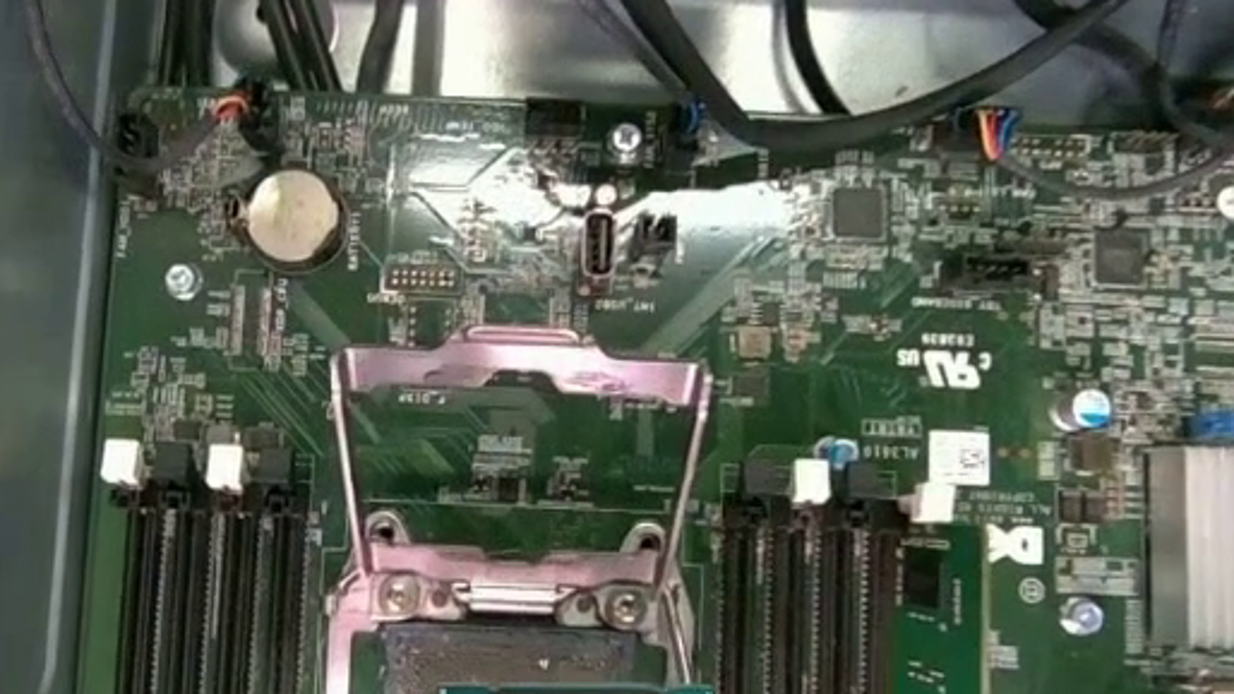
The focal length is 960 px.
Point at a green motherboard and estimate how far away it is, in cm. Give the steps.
Position in the image: (899, 318)
Opposite edges: (92, 509), (1146, 509)
Apparent span = 1146 - 92 = 1054 px
True span: about 22.4 cm
Depth = focal length * true span / apparent span = 960 * 22.4 / 1054 = 20.4 cm
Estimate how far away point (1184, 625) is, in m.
0.19
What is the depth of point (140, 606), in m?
0.20
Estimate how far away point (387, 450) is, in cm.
20.2
